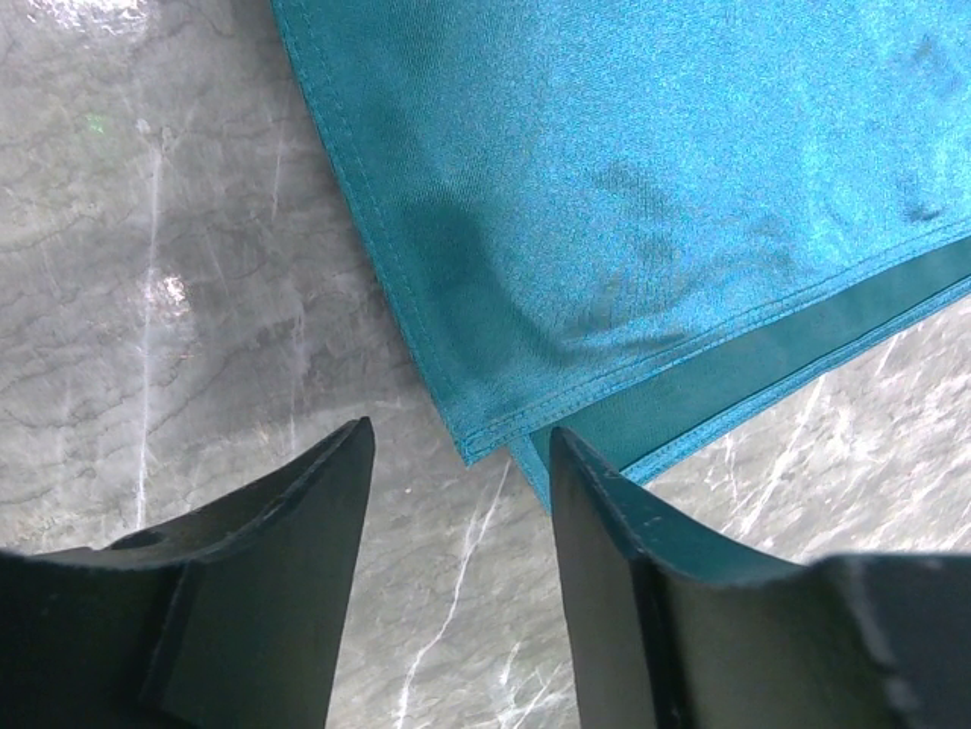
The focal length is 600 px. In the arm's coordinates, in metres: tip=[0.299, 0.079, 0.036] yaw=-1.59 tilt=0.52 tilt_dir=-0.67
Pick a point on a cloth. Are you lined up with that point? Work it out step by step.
Cloth: pixel (639, 213)
Spot straight below the gripper: (437, 397)
Offset right in the picture ≈ 0.060 m
Offset up in the picture ≈ 0.047 m
Picture right, in the arm's axes = (cos(yaw), sin(yaw)) = (cos(-1.59), sin(-1.59)) = (-0.019, -1.000)
Picture up, in the arm's axes = (-sin(yaw), cos(yaw)) = (1.000, -0.019)
Move = offset right · picture right + offset up · picture up = 0.060 · (-0.019, -1.000) + 0.047 · (1.000, -0.019) = (0.046, -0.061) m
New position = tip + move = (0.299, 0.079) + (0.046, -0.061) = (0.345, 0.018) m
Length of the move = √(0.046² + (-0.061)²) = 0.076 m
Lined up (within 0.02 m)? 0.076 ≥ 0.02, so no
